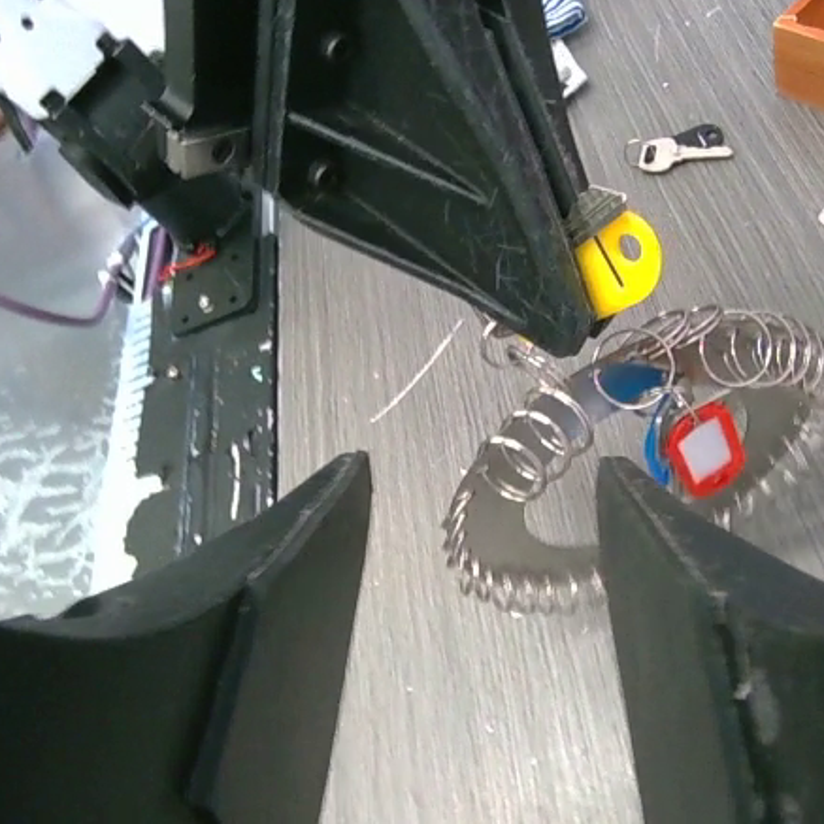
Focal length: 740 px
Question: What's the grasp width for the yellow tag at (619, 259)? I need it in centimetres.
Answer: 1.8 centimetres.

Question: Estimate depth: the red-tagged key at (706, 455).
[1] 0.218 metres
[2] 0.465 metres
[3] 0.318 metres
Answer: 1

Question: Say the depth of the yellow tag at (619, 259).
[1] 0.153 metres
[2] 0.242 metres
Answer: 1

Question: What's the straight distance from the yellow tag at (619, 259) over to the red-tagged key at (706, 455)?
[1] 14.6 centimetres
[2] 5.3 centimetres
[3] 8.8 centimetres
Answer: 3

